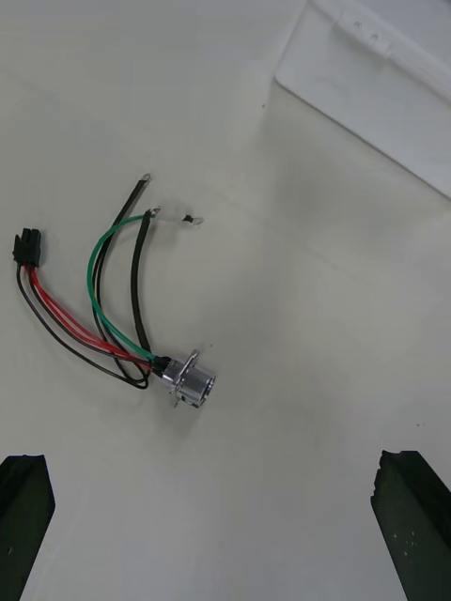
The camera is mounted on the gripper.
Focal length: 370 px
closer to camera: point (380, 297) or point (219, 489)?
point (219, 489)
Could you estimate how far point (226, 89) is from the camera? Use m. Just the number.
0.330
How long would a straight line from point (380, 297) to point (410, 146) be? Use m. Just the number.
0.149
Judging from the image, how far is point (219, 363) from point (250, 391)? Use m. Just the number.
0.031
